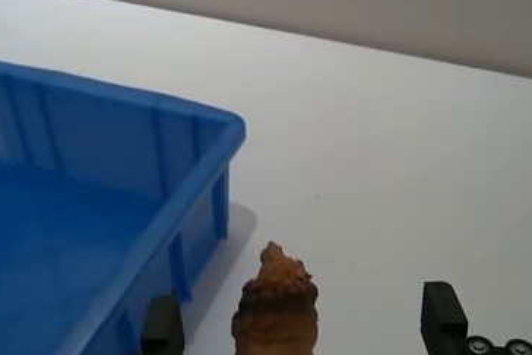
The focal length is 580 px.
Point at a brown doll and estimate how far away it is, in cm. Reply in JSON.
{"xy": [276, 314], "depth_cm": 22.1}
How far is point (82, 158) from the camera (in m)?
0.349
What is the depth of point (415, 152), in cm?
41.0
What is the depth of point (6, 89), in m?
0.334
